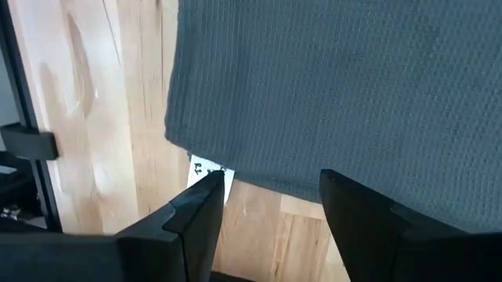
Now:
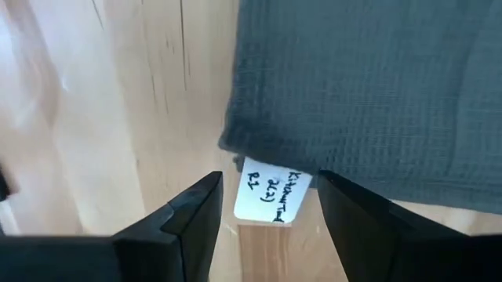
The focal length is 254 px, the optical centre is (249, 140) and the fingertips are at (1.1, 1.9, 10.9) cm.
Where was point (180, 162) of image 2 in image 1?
[156, 148]
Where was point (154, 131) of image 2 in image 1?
[143, 127]
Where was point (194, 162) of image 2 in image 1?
[164, 150]
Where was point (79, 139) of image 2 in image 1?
[100, 129]
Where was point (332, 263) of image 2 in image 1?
[256, 239]
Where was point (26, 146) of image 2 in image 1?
[71, 129]
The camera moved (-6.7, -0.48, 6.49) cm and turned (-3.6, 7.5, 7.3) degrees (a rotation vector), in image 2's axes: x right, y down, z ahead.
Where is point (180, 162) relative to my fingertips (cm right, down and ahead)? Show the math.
Same point in image 1: (156, 148)
Lens distortion: small
Without the rotation = (156, 148) rotated by (3.6, -7.5, -7.3) degrees = (117, 147)
Shift in x = 117 − 180 = -63 px
Pixels from centre = 117 − 249 = -132 px
Depth = (focal length × move right − pixels from centre × move ahead) / shift = (254 × (-6.7) − (-132) × 6.49) / (-63) = (-1701.8 − (-856.68)) / (-63) = -845.12 / (-63) = 13.4 cm
Right of the camera = (x − centre x) × depth / focal length = (180 − 249) × 13.4 / 254 = -3.6 cm
Down from the camera = (y − centre y) × depth / focal length = (162 − 140) × 13.4 / 254 = 1.2 cm
From the fingertips = (right, down, depth) − fingertips = (-3.6, 1.2, 13.4) − (1.1, 1.9, 10.9) = (-4.7, -0.7, 2.5) cm
Between the fingers? no
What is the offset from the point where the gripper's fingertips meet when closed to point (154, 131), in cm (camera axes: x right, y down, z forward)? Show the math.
Same point in image 1: (143, 127)
Lens distortion: small
Without the rotation = (143, 127) rotated by (3.6, -7.5, -7.3) degrees = (99, 126)
Shift in x = 99 − 154 = -55 px
Pixels from centre = 99 − 249 = -150 px
Depth = (focal length × move right − pixels from centre × move ahead) / shift = (254 × (-6.7) − (-150) × 6.49) / (-55) = (-1701.8 − (-973.5)) / (-55) = -728.3 / (-55) = 13.2 cm
Right of the camera = (x − centre x) × depth / focal length = (154 − 249) × 13.2 / 254 = -4.9 cm
Down from the camera = (y − centre y) × depth / focal length = (131 − 140) × 13.2 / 254 = -0.5 cm
From the fingertips = (right, down, depth) − fingertips = (-4.9, -0.5, 13.2) − (1.1, 1.9, 10.9) = (-6.0, -2.4, 2.3) cm
Between the fingers? no
